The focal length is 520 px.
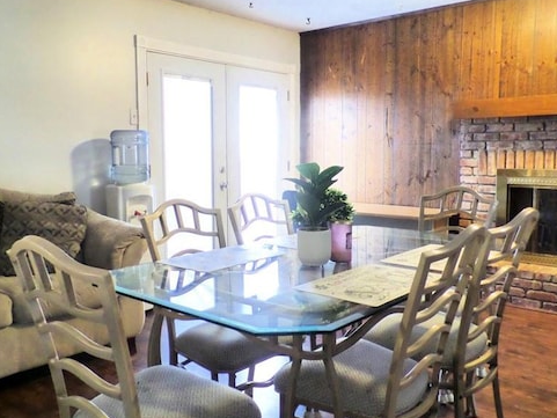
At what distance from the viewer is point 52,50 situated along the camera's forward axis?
331cm

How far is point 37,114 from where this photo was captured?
3.28m

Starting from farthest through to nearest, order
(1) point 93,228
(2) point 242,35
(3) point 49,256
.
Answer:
(2) point 242,35
(1) point 93,228
(3) point 49,256

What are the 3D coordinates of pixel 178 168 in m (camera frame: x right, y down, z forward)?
(-0.79, -0.32, 4.11)

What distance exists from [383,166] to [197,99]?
1789 mm

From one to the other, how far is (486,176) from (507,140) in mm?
314

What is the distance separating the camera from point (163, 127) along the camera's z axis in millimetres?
3963

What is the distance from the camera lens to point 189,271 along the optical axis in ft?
6.42

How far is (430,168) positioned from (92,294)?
298 cm

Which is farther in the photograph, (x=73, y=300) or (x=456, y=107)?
(x=456, y=107)

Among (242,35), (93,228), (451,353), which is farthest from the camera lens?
(242,35)

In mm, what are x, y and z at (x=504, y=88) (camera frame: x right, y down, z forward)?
(1757, -938, 4054)

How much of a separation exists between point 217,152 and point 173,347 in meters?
2.51

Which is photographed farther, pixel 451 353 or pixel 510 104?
pixel 510 104

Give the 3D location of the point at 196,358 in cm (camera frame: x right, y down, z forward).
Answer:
(-32, 57, 201)

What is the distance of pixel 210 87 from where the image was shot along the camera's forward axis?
14.1ft

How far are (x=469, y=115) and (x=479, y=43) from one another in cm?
61

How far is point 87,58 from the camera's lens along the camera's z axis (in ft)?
11.4

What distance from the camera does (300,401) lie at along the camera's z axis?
1654mm

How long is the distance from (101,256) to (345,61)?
303cm

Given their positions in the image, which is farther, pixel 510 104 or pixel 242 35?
pixel 242 35

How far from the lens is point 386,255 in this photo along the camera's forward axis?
86.8 inches

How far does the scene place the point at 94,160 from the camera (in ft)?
11.8
